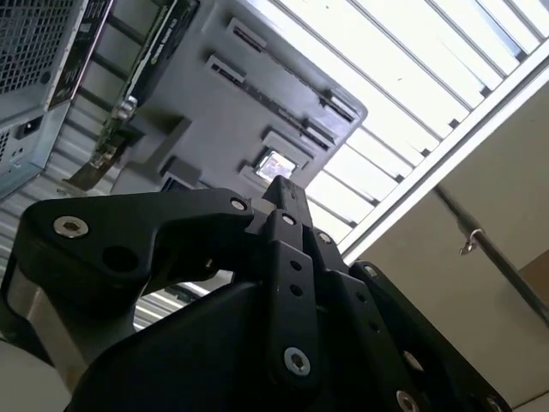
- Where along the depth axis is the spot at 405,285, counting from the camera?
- 157.5 centimetres
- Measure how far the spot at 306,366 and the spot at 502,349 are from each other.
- 226.6 centimetres
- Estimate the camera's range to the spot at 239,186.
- 38.8 centimetres
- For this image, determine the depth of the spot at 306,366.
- 6.3 centimetres
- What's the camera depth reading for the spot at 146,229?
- 8.0 centimetres
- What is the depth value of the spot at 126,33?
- 31.4 centimetres
